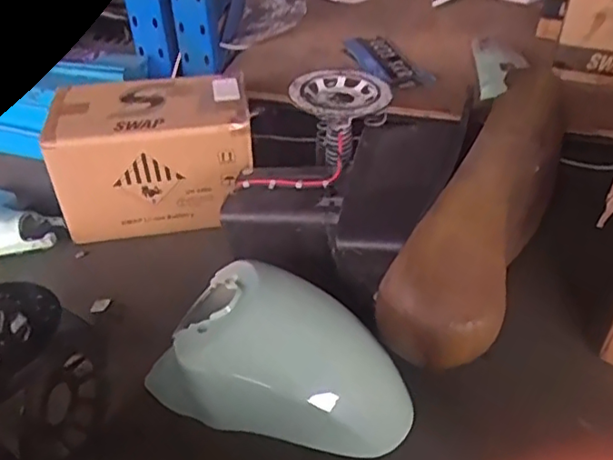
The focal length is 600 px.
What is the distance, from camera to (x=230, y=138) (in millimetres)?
1095

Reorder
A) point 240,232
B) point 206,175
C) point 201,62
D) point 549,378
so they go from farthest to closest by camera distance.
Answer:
point 201,62, point 206,175, point 240,232, point 549,378

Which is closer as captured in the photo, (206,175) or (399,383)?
(399,383)

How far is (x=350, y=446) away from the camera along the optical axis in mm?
843

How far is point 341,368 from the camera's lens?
850 millimetres

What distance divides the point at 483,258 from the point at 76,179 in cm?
73.1

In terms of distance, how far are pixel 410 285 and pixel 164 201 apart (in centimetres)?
51.8

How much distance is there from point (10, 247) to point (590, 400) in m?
1.04

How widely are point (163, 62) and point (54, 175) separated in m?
0.42

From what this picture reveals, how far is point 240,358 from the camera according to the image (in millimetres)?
809

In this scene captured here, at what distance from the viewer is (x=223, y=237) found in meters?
1.06

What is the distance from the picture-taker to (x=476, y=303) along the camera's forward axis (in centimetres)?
87.2

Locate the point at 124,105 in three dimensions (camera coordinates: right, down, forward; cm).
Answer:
(-34.5, -23.7, 114.9)

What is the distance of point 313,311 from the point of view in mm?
849

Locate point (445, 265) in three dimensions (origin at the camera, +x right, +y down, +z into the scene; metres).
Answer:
(0.198, 0.050, 0.858)

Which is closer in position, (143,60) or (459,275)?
(459,275)

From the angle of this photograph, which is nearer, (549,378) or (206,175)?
(549,378)

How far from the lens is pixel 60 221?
1.22 meters

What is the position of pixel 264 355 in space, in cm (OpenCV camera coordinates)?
(-5.7, 17.0, 81.7)

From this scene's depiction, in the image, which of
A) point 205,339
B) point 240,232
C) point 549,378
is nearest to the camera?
point 205,339

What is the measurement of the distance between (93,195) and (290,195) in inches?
15.33

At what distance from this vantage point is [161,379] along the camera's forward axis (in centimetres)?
93.5

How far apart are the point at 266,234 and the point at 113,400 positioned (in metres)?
0.35
